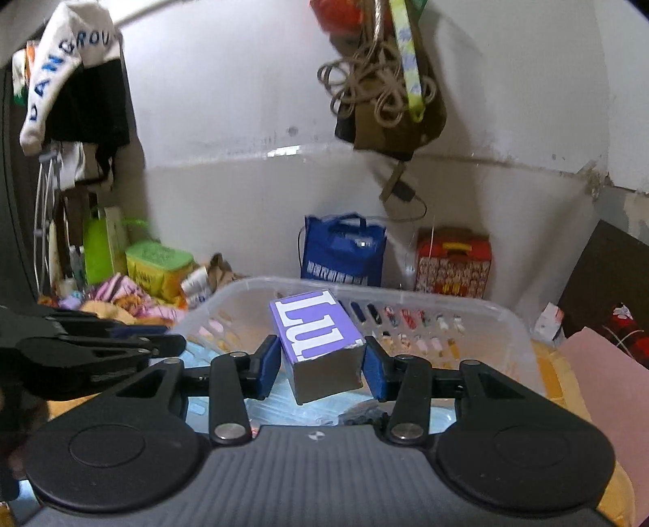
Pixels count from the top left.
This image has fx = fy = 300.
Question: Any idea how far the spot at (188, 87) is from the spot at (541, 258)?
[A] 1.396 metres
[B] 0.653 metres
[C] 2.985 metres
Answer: [A] 1.396 metres

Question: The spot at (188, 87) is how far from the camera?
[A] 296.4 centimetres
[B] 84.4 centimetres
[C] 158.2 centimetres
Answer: [B] 84.4 centimetres

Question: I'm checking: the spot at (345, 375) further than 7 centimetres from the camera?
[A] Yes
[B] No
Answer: [A] Yes

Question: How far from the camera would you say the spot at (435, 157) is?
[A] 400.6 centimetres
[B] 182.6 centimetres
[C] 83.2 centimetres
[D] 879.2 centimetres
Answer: [C] 83.2 centimetres

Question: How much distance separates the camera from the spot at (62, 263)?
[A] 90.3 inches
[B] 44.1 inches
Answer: [B] 44.1 inches

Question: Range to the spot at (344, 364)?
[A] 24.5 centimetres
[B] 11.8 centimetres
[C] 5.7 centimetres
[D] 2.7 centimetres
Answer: [B] 11.8 centimetres

